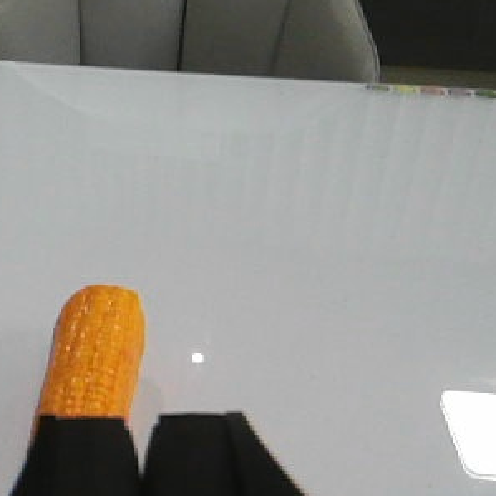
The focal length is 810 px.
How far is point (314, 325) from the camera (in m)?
0.46
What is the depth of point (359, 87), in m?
0.87
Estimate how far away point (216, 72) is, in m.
1.00
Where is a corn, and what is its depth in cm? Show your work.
Pixel: (98, 334)
Opposite edges: (53, 346), (139, 362)
Span in pixels = sqrt((139 - 53)^2 + (362 - 346)^2) = 87 px
True span: about 4.0 cm
Distance from the camera = focal length * true span / span in pixels = 810 * 4.0 / 87 = 37.2 cm
